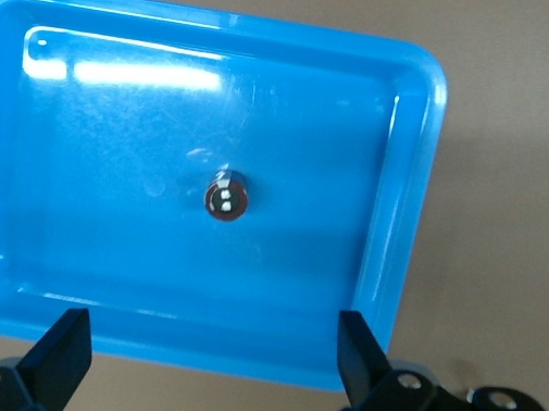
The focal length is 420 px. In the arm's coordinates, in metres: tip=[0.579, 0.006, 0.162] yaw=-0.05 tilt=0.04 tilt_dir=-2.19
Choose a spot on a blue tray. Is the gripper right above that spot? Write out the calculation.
Blue tray: pixel (110, 102)
Spot straight below the gripper: (232, 227)
Offset right in the picture ≈ -0.090 m
Offset up in the picture ≈ 0.100 m
Picture right, in the arm's axes = (cos(yaw), sin(yaw)) = (cos(-0.05), sin(-0.05)) = (0.999, -0.050)
Picture up, in the arm's axes = (-sin(yaw), cos(yaw)) = (0.050, 0.999)
Move = offset right · picture right + offset up · picture up = -0.090 · (0.999, -0.050) + 0.100 · (0.050, 0.999) = (-0.085, 0.104) m
New position = tip + move = (0.579, 0.006) + (-0.085, 0.104) = (0.494, 0.110) m
Length of the move = √((-0.085)² + 0.104²) = 0.134 m
Lined up (within 0.02 m)? 0.134 ≥ 0.02, so no
